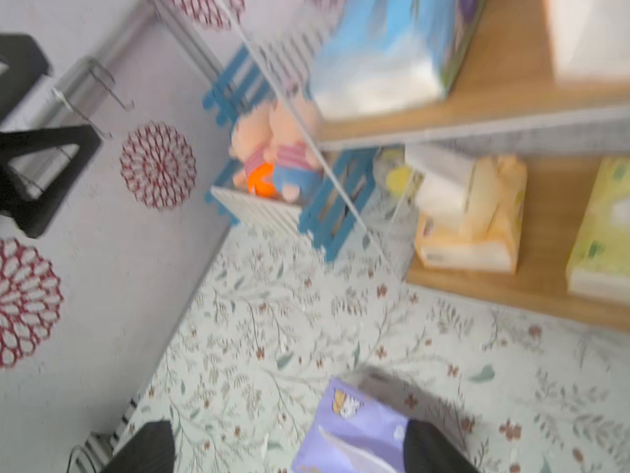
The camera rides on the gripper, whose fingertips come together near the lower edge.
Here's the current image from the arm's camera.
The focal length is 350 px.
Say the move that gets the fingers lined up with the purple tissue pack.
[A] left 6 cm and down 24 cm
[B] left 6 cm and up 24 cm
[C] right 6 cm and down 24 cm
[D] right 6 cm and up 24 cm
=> [C] right 6 cm and down 24 cm
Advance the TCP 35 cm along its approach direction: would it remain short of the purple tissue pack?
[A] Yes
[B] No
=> [B] No
